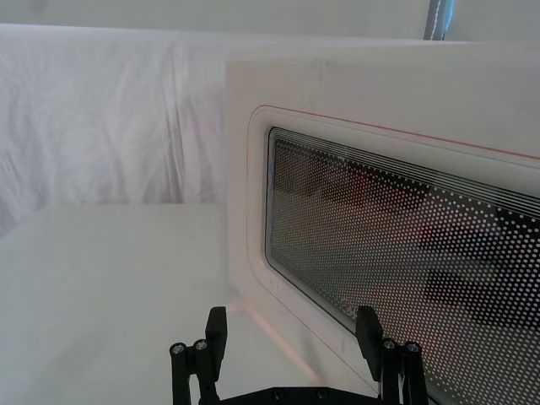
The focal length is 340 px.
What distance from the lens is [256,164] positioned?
28.5cm

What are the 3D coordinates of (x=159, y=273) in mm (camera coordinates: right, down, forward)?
(-143, 89, 420)

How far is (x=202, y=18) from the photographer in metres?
0.808

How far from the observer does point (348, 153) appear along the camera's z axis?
0.666 feet

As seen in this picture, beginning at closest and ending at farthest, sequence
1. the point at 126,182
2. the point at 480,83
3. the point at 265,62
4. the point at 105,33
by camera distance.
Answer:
1. the point at 480,83
2. the point at 265,62
3. the point at 105,33
4. the point at 126,182

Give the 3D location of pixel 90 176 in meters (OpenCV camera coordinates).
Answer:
(-0.362, -0.053, 0.661)

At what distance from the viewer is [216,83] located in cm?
62.0

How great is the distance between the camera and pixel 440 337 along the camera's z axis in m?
0.179

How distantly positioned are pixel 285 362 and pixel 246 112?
0.222 meters

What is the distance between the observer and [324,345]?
0.261 metres

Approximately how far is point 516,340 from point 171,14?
2.956 feet

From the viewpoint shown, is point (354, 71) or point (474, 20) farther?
point (474, 20)

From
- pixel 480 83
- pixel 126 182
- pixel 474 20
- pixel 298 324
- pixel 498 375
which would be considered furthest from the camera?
pixel 474 20

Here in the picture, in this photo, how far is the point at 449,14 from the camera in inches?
32.66

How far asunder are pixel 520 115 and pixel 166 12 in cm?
86.9

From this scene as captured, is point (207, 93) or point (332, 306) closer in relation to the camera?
point (332, 306)

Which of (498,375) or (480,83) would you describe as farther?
(498,375)

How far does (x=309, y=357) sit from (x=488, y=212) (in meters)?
0.198

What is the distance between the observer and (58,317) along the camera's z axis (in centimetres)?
34.3

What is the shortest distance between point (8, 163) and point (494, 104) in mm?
783

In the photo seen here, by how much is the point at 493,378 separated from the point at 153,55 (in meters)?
0.641

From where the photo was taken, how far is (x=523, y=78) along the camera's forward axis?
0.119 m

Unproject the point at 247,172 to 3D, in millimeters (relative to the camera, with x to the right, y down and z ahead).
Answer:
(-22, -27, 298)
